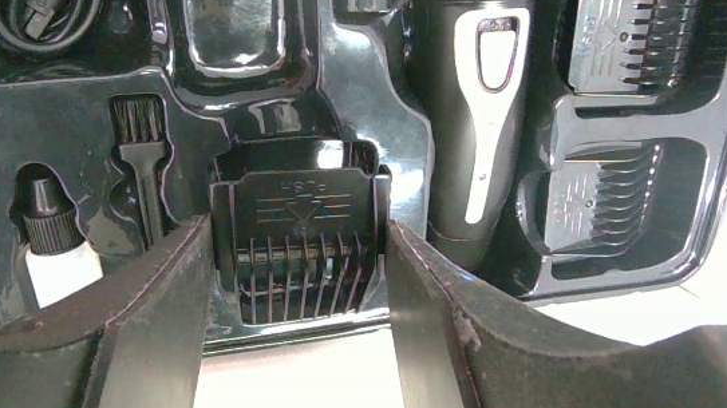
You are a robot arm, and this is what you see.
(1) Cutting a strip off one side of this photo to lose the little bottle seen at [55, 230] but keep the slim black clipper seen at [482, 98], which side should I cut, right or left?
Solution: left
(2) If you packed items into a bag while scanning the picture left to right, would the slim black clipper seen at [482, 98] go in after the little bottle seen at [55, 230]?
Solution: yes
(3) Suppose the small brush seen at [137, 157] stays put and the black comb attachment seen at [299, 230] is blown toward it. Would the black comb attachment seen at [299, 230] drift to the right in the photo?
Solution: no
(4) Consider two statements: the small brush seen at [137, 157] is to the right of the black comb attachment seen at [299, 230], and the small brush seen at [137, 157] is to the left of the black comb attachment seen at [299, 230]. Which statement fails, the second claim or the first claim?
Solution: the first claim
